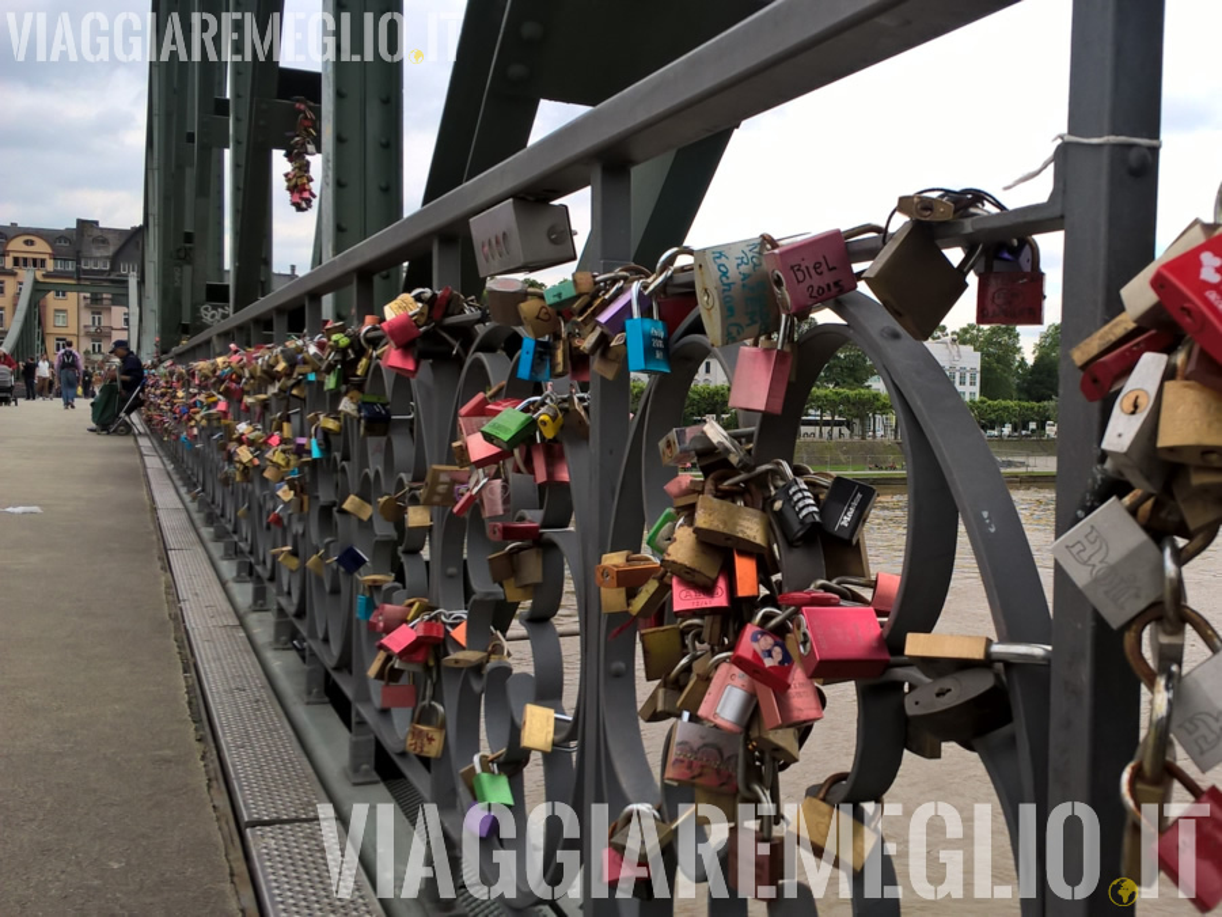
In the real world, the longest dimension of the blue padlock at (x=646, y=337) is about 2.2 inches.
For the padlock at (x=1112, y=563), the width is 1.7 inches.
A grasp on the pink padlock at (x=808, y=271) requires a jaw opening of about 1.6 inches.
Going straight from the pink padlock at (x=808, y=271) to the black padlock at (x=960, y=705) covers 8.8 inches.
